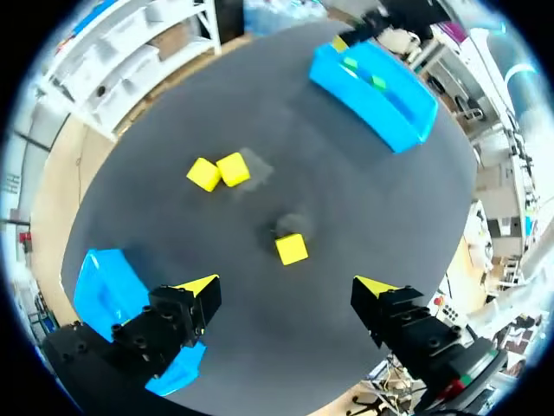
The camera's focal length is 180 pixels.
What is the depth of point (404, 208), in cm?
27.0
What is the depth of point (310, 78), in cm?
27.6
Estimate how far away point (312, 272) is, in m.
0.241
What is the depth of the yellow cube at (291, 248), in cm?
21.3
